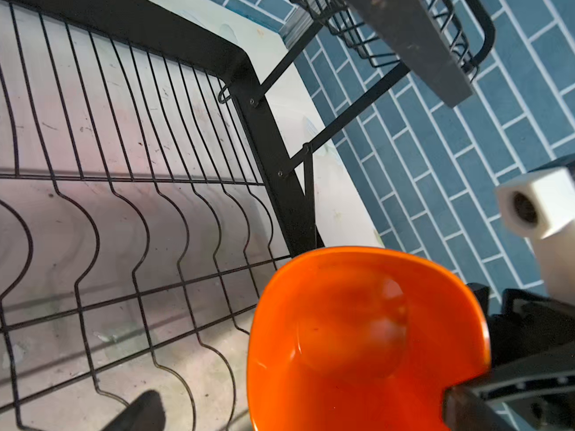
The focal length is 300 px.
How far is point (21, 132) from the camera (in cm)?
21.9
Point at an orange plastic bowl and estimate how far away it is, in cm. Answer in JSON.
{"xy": [371, 329], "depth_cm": 18.1}
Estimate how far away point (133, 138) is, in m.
0.281
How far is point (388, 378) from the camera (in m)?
0.181
